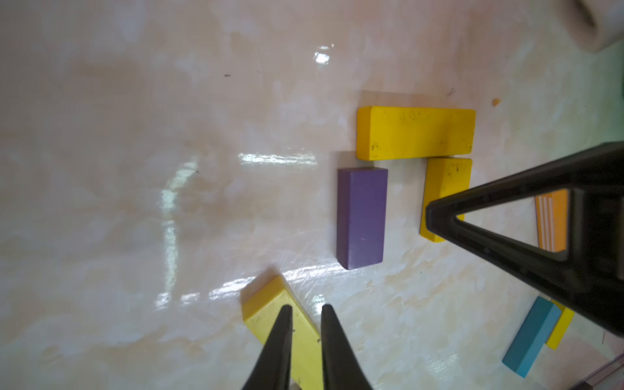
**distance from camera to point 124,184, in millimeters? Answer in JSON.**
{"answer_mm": 103}

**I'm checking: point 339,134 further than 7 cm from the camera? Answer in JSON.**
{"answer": true}

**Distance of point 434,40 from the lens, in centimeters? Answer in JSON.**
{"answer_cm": 15.0}

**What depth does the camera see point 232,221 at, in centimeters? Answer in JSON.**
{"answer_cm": 12.3}

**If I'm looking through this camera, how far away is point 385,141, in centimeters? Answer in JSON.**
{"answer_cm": 13.3}

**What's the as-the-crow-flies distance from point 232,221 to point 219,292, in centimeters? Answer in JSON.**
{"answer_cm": 4.1}

